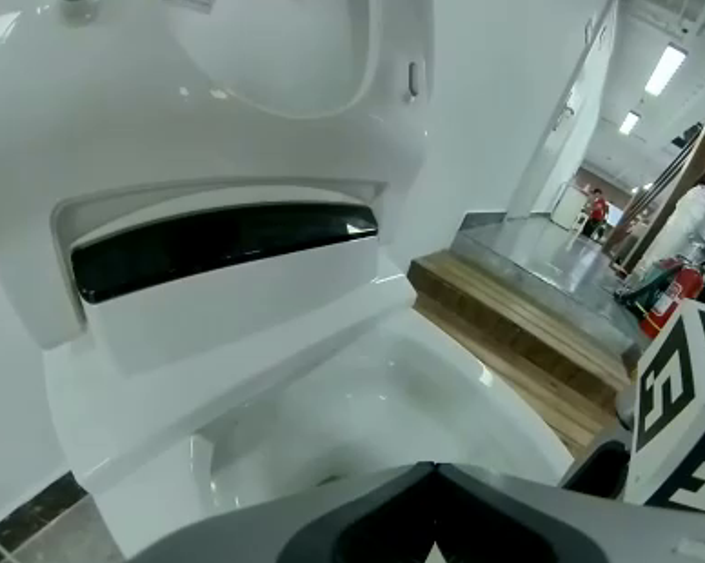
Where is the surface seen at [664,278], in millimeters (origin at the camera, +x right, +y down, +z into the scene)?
(1497, -102, 819)

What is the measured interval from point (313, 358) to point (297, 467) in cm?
17.7

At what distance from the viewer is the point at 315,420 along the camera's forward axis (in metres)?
0.35

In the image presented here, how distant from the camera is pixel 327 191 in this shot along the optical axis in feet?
0.97

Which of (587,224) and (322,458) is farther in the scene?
(587,224)

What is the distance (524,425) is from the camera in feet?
0.77

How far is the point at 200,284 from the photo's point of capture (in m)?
0.20

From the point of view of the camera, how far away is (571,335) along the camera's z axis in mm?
813

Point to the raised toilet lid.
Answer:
(119, 88)

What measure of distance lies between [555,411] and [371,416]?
0.66 metres

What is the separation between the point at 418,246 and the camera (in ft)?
3.31

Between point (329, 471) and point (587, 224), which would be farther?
point (587, 224)

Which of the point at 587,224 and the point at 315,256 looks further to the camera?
the point at 587,224

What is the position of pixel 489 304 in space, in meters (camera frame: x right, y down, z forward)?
(0.477, 0.069, 0.881)

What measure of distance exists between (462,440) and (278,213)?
345mm

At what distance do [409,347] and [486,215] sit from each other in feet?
4.35

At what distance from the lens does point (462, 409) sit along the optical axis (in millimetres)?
298

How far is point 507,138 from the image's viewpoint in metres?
1.07
